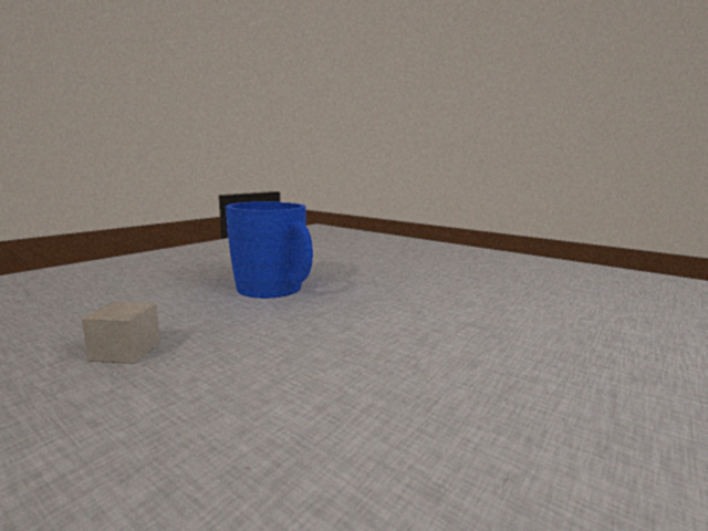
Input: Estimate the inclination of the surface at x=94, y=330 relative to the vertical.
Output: Approx. 0°.
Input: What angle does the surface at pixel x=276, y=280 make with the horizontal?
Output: Approx. 83°.
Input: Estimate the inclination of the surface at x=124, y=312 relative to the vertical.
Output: Approx. 90°.
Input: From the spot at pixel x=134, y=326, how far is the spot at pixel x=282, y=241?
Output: Approx. 15.4 cm.
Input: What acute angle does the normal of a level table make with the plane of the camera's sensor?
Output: Approx. 15°.
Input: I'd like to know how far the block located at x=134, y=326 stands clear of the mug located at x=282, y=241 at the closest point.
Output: Approx. 10.8 cm.
